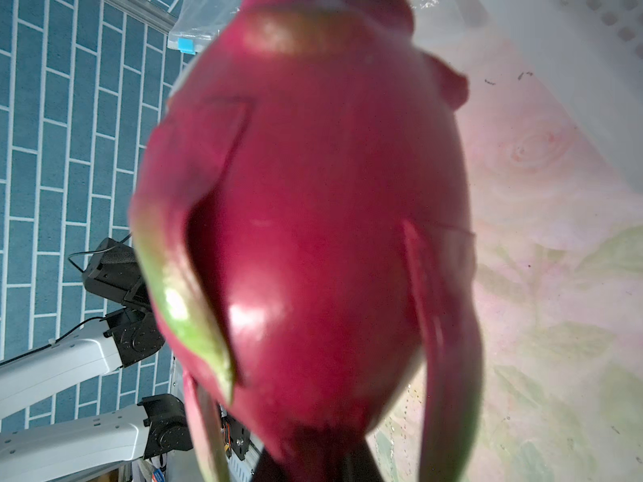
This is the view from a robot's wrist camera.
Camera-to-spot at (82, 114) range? approximately 567 millimeters
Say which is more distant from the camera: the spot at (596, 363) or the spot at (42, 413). the spot at (42, 413)
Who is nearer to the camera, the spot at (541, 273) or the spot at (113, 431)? the spot at (541, 273)
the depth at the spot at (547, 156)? approximately 222 millimeters
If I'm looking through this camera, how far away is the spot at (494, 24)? approximately 255 millimeters
